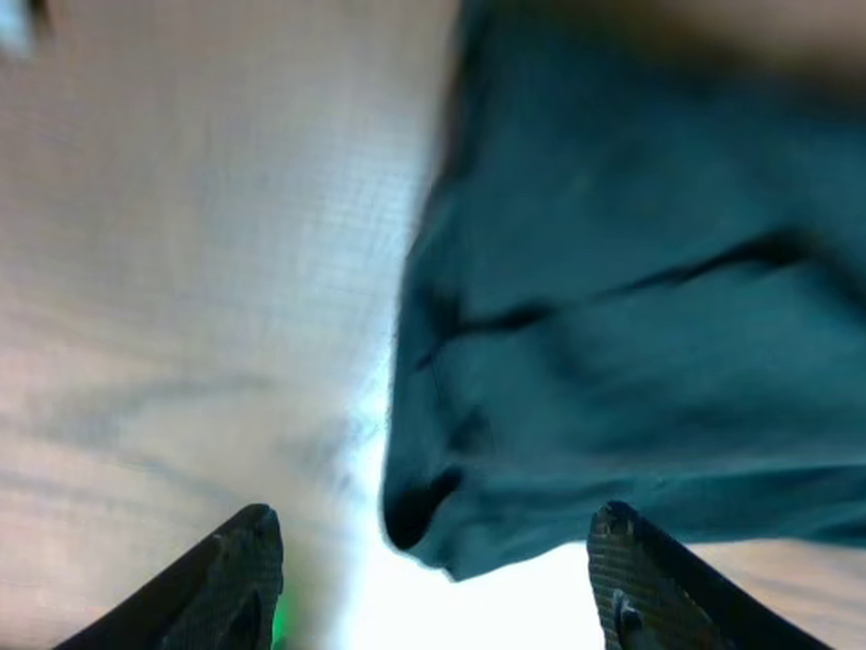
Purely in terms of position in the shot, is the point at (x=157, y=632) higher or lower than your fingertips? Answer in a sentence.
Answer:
The point at (x=157, y=632) is lower in the shot.
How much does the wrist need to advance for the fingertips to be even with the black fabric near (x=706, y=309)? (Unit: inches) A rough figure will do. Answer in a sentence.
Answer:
The approach-axis offset between the TCP and the black fabric near (x=706, y=309) is 4 in.
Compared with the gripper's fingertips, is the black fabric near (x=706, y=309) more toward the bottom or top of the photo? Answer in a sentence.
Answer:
The black fabric near (x=706, y=309) is closer to the top edge than the gripper's fingertips.
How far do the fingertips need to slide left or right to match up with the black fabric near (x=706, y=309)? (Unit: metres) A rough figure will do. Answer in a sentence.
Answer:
The left-right offset of the black fabric near (x=706, y=309) with respect to the end effector is 0.08 m right.
